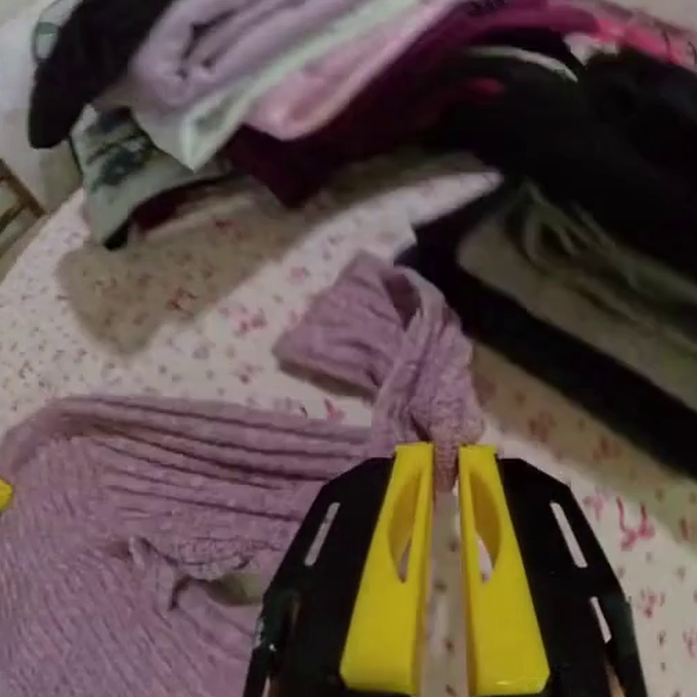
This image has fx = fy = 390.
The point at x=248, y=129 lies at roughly 12.0 inches from the camera.
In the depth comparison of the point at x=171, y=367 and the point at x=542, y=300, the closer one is the point at x=542, y=300.
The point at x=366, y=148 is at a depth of 14.0 inches.
